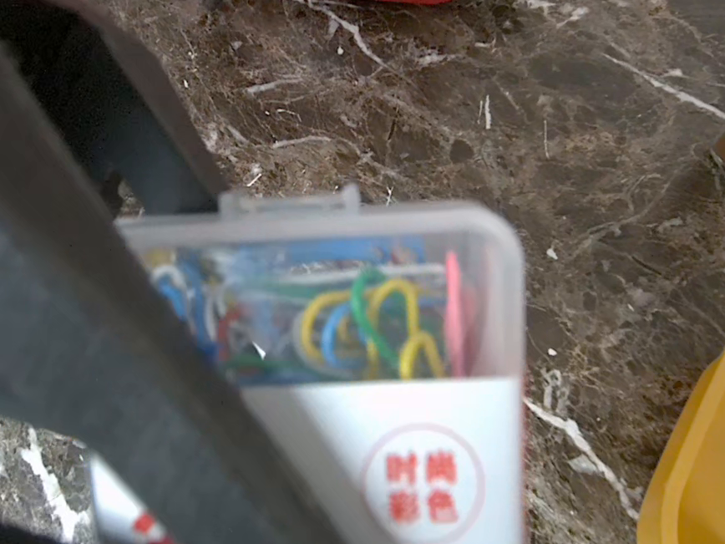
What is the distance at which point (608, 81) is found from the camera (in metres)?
0.391

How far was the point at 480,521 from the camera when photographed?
0.064 metres

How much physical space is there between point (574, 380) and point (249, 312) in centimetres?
29.2

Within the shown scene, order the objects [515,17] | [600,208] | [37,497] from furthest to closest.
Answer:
1. [515,17]
2. [600,208]
3. [37,497]

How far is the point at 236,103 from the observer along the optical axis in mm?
405

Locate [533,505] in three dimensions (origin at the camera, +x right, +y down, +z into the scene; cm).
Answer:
(8.5, 10.9, 30.1)

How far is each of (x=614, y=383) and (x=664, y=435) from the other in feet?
0.105

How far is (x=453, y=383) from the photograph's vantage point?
0.061m

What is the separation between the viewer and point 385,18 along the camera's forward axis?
1.394 ft

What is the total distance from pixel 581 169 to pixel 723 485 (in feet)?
0.583

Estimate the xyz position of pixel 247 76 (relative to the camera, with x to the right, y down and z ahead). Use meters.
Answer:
(-0.089, -0.139, 0.413)

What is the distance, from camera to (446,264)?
0.205 feet

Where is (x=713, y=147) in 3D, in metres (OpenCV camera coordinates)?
(0.216, -0.073, 0.364)

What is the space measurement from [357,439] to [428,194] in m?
0.316

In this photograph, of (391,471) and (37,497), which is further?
(37,497)

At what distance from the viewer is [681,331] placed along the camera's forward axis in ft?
1.078

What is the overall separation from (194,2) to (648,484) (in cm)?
44.3

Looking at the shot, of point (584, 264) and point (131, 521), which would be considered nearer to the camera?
point (131, 521)

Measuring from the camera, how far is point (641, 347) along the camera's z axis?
326mm

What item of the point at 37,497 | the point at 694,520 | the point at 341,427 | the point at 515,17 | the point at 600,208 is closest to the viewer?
the point at 341,427

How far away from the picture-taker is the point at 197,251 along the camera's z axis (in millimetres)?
64

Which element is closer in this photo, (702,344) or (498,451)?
(498,451)

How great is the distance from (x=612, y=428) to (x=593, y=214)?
0.390 ft
